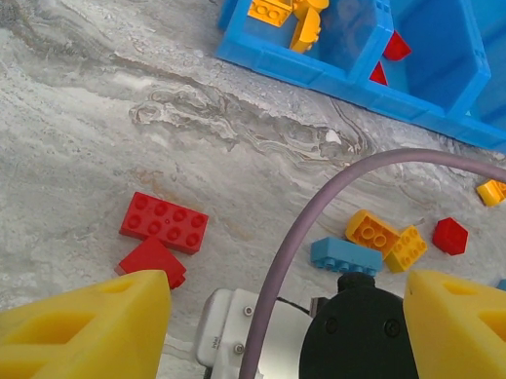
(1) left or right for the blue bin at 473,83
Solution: right
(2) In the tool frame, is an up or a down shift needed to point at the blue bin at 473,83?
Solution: down
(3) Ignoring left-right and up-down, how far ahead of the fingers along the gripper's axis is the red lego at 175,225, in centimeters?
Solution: about 18.3 cm
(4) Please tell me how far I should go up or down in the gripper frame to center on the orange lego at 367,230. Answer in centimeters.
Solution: down by 17.5 cm
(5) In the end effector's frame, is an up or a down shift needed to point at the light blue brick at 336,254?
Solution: down
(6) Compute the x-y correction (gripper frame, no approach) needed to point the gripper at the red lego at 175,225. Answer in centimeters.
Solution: left by 8.9 cm, then down by 11.9 cm
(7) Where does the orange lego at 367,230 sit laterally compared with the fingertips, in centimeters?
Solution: right by 8.4 cm
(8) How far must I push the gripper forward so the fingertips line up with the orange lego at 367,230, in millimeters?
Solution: about 251 mm
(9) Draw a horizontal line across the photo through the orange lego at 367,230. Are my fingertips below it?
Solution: yes
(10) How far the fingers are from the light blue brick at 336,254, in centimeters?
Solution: about 27.3 cm
